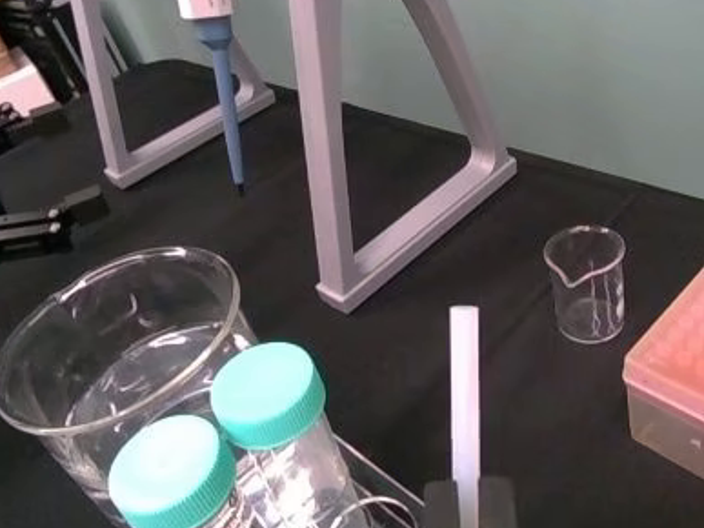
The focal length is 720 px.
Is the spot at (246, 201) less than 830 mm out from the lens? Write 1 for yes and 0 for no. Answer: 1
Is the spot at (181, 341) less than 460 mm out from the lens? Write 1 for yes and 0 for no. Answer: 1
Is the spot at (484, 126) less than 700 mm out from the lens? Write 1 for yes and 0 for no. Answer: 1
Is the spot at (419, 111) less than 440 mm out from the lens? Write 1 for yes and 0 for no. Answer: 0
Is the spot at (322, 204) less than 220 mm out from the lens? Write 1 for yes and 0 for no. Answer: 0
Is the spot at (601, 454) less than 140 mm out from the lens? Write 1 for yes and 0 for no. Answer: 0
